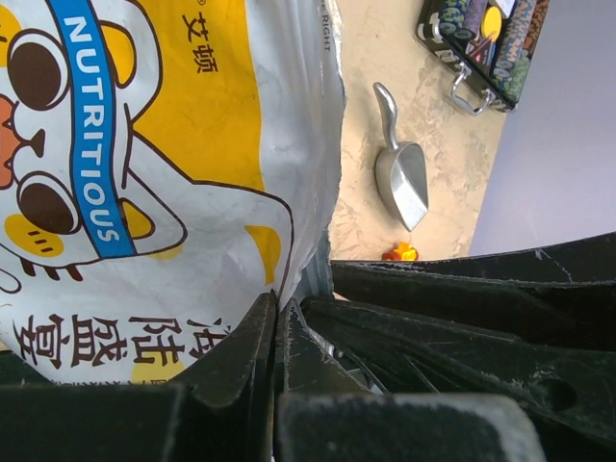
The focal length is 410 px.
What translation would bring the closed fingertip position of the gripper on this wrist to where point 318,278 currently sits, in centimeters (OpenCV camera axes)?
(1.4, -1.0, -1.2)

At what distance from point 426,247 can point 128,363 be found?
61.3 cm

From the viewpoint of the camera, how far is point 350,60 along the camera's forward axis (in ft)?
1.643

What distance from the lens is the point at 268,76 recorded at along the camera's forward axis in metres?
0.125

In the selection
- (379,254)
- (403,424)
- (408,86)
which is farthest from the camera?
(379,254)

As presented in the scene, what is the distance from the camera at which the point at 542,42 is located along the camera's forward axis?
776 millimetres

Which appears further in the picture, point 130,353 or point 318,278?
point 130,353

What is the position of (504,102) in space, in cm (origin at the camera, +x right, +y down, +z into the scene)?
(33.9, -22.2, 71.7)

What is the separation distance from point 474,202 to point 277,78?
0.753 m

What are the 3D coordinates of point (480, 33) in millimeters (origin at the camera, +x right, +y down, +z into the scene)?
(267, -306, 642)

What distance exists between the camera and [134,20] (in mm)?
130

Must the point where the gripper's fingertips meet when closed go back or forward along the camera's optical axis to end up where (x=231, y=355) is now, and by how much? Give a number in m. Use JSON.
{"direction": "back", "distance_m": 0.058}

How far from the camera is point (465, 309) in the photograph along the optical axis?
13.1 cm

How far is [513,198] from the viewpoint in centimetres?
79.5

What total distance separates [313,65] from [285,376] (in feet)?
0.268

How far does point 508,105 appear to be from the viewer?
2.371ft

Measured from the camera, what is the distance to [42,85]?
14.2cm

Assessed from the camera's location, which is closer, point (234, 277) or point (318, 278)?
point (318, 278)

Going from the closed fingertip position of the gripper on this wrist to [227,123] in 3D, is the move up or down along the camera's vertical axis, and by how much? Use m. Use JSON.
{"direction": "up", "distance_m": 0.061}

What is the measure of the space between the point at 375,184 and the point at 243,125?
0.467 metres

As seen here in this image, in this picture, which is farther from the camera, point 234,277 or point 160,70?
point 234,277

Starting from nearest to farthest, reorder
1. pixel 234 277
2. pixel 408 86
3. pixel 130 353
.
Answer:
pixel 234 277
pixel 130 353
pixel 408 86

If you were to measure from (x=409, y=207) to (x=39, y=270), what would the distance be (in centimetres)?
50.0

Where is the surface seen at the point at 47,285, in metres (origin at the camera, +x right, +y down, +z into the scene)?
(-0.115, 0.024, 0.179)

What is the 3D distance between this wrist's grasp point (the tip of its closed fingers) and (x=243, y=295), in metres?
0.020

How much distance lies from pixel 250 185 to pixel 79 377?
126 millimetres

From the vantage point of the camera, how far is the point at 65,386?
0.109 ft
